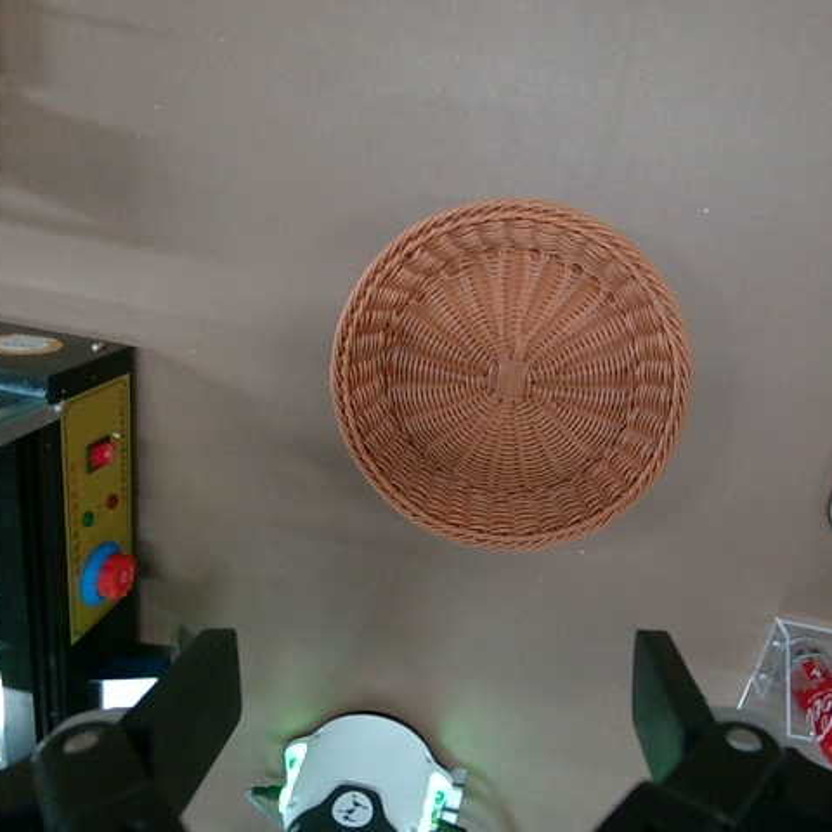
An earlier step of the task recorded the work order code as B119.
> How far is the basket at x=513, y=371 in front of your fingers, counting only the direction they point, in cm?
43.4 cm.
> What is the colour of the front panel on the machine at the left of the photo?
The front panel is yellow.
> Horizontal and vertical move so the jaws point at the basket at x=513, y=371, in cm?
3.4 cm right and 2.7 cm up.
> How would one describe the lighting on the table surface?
Moderate indoor lighting with soft shadows
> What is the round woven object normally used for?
Holding or carrying items
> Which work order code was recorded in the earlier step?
The recorded work order code was B119.
